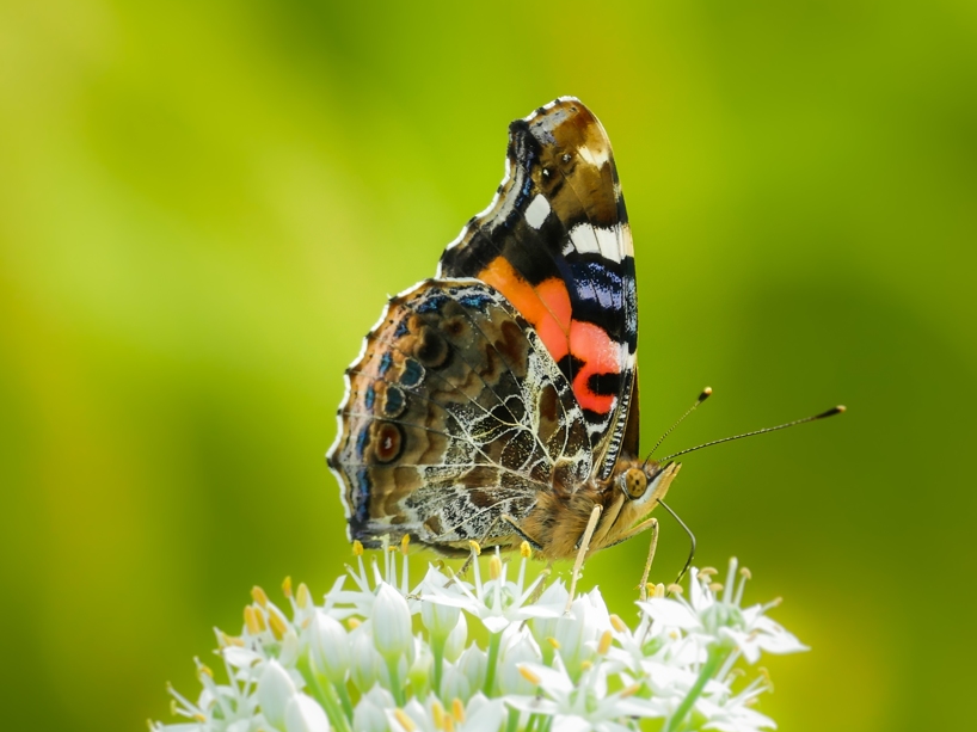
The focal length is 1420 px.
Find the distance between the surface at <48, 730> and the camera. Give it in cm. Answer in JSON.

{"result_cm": 12.3}

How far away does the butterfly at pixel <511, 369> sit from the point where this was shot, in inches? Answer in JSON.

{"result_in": 4.1}

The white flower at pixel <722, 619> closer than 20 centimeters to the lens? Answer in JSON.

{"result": true}

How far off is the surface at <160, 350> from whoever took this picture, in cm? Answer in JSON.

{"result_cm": 12.9}

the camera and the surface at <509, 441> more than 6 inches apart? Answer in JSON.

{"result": false}

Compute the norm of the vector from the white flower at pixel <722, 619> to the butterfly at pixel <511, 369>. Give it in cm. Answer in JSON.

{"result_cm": 3.0}

